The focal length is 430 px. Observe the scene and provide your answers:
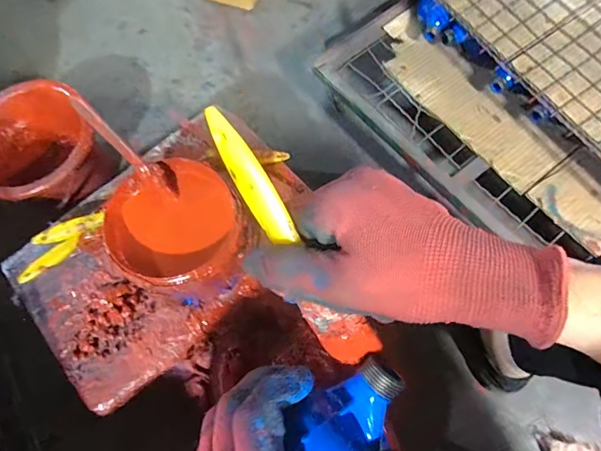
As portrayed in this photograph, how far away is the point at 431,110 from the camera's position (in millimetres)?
702

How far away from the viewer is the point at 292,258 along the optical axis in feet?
0.69

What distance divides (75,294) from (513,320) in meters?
0.53

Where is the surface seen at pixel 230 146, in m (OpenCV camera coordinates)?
(-0.035, -0.039, 0.213)

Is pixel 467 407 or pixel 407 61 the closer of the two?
pixel 467 407

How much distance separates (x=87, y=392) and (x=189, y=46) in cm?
73.0

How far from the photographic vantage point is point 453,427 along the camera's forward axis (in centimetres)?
63.1

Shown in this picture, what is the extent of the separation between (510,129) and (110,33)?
871 millimetres

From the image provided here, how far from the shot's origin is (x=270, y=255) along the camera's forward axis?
21.5cm

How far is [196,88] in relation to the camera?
90.5 centimetres

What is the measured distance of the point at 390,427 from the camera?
642 mm

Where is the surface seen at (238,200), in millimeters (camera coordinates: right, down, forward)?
(-66, -26, 454)

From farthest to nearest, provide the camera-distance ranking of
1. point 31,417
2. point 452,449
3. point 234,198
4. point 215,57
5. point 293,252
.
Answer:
point 215,57, point 31,417, point 452,449, point 234,198, point 293,252

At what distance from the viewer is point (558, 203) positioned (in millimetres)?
638

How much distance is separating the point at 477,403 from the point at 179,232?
0.50 metres

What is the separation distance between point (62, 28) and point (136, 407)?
83.4 centimetres

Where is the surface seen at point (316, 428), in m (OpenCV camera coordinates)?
(0.009, 0.105, 0.223)

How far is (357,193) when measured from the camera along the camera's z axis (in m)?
0.21

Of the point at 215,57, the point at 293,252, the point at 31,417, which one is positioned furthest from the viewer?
the point at 215,57

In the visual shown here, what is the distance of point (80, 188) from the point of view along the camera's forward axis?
71.4 cm

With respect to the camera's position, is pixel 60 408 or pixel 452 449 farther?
pixel 60 408

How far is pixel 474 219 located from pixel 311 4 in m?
0.63

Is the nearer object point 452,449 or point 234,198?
point 234,198
